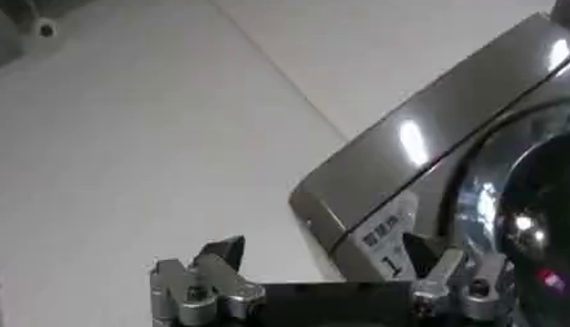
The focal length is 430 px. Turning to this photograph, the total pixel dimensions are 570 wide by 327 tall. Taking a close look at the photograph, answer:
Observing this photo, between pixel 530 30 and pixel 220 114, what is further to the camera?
pixel 220 114

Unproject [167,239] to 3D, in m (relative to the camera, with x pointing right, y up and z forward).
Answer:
(-0.446, -0.289, 1.667)

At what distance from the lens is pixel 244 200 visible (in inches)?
65.97

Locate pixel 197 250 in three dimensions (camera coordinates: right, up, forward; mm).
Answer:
(-323, -319, 1614)

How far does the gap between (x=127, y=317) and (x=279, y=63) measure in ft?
4.027

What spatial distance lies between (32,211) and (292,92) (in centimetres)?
122.5

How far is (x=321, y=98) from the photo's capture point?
1.845 m

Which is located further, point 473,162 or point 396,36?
point 396,36

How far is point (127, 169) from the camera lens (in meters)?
1.883

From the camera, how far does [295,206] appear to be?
29.85 inches

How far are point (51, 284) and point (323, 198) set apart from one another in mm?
1399

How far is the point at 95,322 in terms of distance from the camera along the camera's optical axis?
5.123 feet

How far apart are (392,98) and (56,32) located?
6.520ft

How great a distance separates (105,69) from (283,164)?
1.185 metres

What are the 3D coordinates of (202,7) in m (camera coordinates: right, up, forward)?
(-0.453, 0.863, 2.343)

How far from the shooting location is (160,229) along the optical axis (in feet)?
5.564

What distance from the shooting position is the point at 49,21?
2509 mm

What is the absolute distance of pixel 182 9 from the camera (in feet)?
7.783

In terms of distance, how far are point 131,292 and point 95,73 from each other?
1228mm

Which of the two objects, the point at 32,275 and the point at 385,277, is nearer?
the point at 385,277

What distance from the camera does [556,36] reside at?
77.3 centimetres
